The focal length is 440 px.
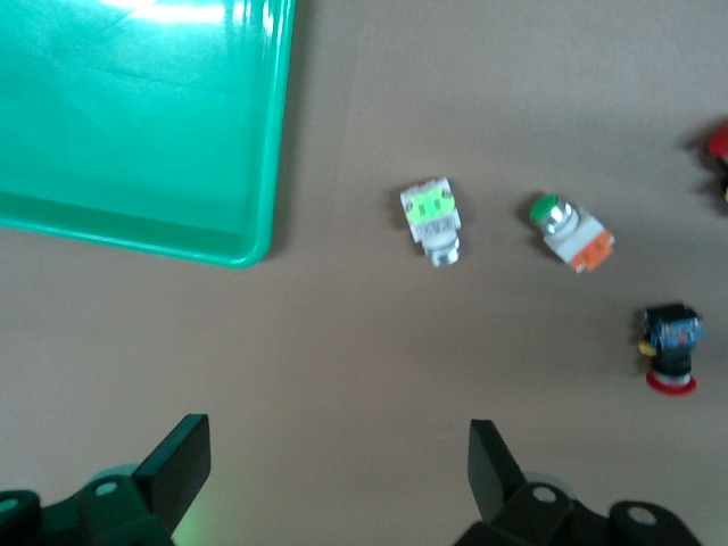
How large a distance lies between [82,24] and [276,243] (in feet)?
0.65

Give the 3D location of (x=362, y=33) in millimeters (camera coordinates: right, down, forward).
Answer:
(-4, -166, 298)

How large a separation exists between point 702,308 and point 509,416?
20.0cm

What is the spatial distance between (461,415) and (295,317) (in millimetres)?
197

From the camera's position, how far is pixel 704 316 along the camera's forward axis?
0.39 meters

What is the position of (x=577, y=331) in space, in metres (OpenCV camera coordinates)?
(0.191, 0.049, 0.400)

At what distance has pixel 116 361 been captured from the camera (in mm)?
423

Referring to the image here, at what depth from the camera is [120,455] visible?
1.571 ft

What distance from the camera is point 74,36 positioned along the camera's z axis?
0.989ft

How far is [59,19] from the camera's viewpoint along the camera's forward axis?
0.30 m

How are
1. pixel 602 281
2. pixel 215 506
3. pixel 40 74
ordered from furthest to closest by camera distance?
pixel 215 506 > pixel 602 281 > pixel 40 74

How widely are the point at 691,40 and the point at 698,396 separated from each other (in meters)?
0.33

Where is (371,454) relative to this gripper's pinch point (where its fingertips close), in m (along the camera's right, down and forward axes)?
(0.014, 0.127, 0.307)

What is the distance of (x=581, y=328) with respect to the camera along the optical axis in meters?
0.40

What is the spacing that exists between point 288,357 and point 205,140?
20.5 centimetres

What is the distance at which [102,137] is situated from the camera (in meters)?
0.33

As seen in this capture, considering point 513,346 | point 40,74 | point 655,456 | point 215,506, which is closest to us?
point 40,74

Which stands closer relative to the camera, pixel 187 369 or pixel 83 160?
pixel 83 160

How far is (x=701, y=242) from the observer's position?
0.36 metres

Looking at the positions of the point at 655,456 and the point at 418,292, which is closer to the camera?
the point at 418,292

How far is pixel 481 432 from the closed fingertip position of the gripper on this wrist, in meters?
0.06

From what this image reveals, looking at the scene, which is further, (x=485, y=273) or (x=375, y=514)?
(x=375, y=514)

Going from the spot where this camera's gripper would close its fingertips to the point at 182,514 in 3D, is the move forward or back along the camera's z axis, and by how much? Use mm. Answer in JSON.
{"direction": "back", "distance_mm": 34}

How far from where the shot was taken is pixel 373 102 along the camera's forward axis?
318 mm

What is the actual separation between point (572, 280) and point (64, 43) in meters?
0.43

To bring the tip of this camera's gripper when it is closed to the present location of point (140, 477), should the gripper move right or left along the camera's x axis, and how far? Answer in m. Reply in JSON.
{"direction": "left", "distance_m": 0.049}

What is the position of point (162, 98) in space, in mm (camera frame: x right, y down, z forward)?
(-149, -131, 318)
